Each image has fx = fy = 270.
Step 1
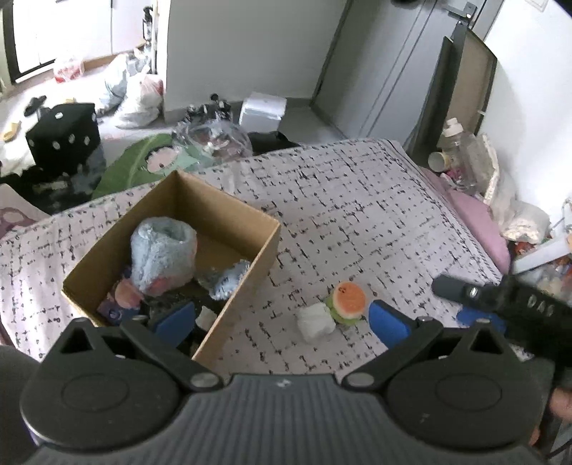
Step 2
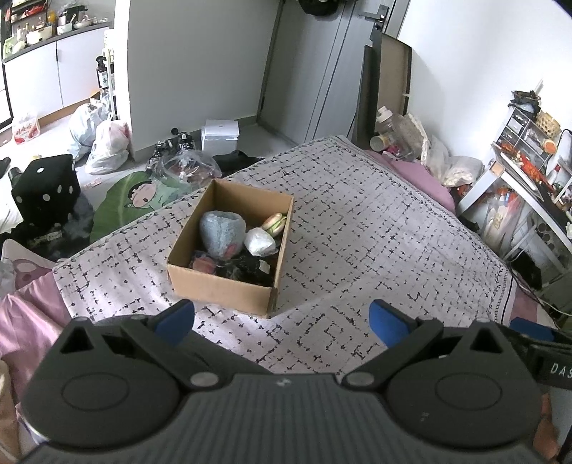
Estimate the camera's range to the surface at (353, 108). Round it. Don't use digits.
One hundred twenty-five centimetres.
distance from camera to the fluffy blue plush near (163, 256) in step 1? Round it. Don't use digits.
Twenty-four centimetres.
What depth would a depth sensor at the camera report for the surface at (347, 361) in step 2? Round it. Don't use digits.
Thirty-seven centimetres.
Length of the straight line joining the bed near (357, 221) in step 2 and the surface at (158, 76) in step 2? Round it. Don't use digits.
One hundred nineteen centimetres.
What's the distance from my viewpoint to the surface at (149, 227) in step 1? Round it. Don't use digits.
Twenty-six centimetres.
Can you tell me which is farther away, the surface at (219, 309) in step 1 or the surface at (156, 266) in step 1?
The surface at (219, 309) in step 1.
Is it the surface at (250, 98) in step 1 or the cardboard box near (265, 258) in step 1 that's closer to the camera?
The cardboard box near (265, 258) in step 1.
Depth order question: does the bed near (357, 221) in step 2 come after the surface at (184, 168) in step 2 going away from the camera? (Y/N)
N.
